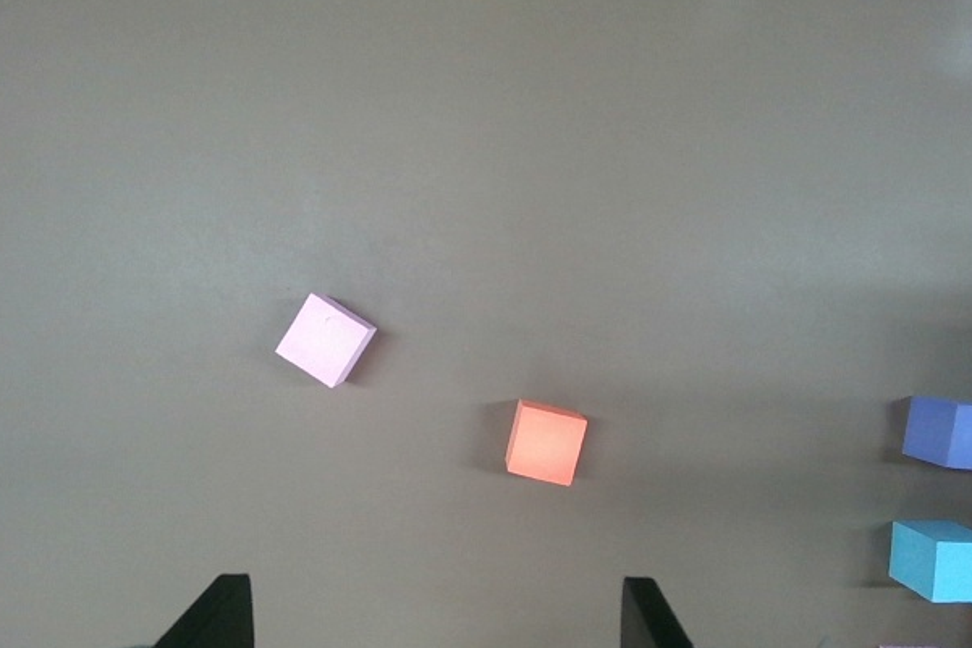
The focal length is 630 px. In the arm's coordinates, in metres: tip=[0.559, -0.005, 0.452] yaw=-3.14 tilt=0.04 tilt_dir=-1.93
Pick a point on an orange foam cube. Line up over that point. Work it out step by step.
Orange foam cube: at (547, 433)
Where the gripper would land: (459, 417)
Gap right in the picture: about 0.079 m
Gap up in the picture: about -0.010 m
Picture right, in the arm's axes = (cos(yaw), sin(yaw)) = (cos(-3.14), sin(-3.14)) = (-1.000, -0.002)
Picture up, in the arm's axes = (-sin(yaw), cos(yaw)) = (0.002, -1.000)
Move = gap right * picture right + gap up * picture up = 0.079 * (-1.000, -0.002) + (-0.010) * (0.002, -1.000) = (-0.079, 0.010) m
Goal = tip + move = (0.559, -0.005) + (-0.079, 0.010) = (0.480, 0.005) m
Distance to move = sqrt((-0.079)^2 + 0.010^2) = 0.080 m
Lined up before the move (within 0.02 m)? 0.080 >= 0.02, so no
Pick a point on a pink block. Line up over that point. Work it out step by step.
Pink block: at (325, 341)
Where the gripper would land: (459, 417)
Gap right in the picture: about -0.117 m
Gap up in the picture: about 0.076 m
Picture right, in the arm's axes = (cos(yaw), sin(yaw)) = (cos(-3.14), sin(-3.14)) = (-1.000, -0.002)
Picture up, in the arm's axes = (-sin(yaw), cos(yaw)) = (0.002, -1.000)
Move = gap right * picture right + gap up * picture up = -0.117 * (-1.000, -0.002) + 0.076 * (0.002, -1.000) = (0.117, -0.076) m
Goal = tip + move = (0.559, -0.005) + (0.117, -0.076) = (0.676, -0.081) m
Distance to move = sqrt(0.117^2 + (-0.076)^2) = 0.140 m
Lined up before the move (within 0.02 m)? 0.140 >= 0.02, so no
